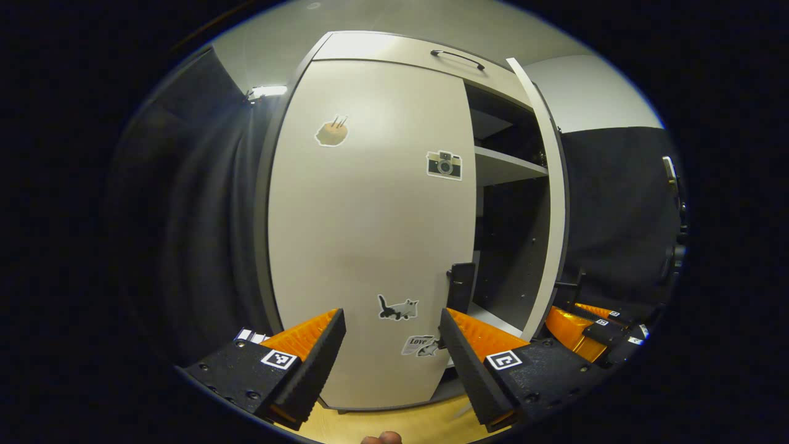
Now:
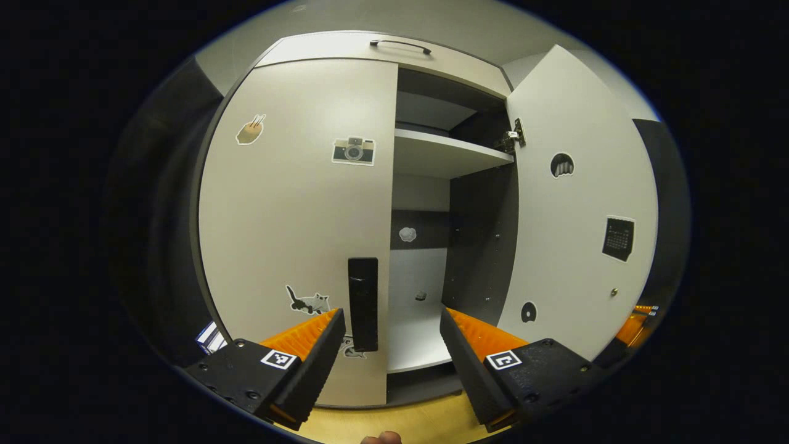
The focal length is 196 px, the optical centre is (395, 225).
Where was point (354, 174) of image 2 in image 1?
[446, 187]
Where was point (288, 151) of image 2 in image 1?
[379, 158]
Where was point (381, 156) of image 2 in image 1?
[467, 172]
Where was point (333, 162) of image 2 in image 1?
[428, 175]
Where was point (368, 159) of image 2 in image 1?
[457, 174]
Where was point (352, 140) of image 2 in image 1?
[443, 154]
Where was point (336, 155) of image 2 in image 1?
[431, 168]
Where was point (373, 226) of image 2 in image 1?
[461, 235]
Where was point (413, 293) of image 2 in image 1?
hidden
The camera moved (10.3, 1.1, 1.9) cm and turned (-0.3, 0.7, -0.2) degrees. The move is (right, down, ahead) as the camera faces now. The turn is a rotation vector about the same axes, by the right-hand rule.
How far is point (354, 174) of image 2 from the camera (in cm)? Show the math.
In image 1: (446, 187)
Lens distortion: too large to triangulate
Depth by eye ≈ 20.9 cm
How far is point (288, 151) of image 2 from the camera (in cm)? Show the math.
In image 1: (379, 158)
Lens distortion: too large to triangulate
Depth by eye ≈ 18.9 cm
